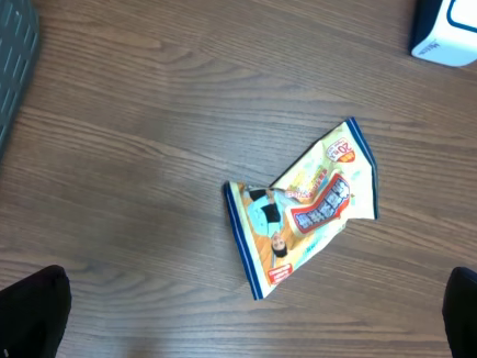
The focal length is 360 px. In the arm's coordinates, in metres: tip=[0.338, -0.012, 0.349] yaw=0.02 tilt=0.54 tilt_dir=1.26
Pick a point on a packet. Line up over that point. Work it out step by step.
Packet: at (290, 215)
Spot straight below the gripper: (194, 202)
Offset right in the picture: about 0.109 m
Offset up in the picture: about -0.012 m
Picture right, in the arm's axes = (cos(yaw), sin(yaw)) = (cos(0.02), sin(0.02)) = (1.000, 0.020)
Picture up, in the arm's axes = (-sin(yaw), cos(yaw)) = (-0.020, 1.000)
Move = offset right * picture right + offset up * picture up = 0.109 * (1.000, 0.020) + (-0.012) * (-0.020, 1.000) = (0.109, -0.010) m
Goal = tip + move = (0.338, -0.012) + (0.109, -0.010) = (0.447, -0.022) m
Distance to move = sqrt(0.109^2 + (-0.010)^2) = 0.109 m
Lined up already (within 0.02 m)? 0.109 >= 0.02, so no
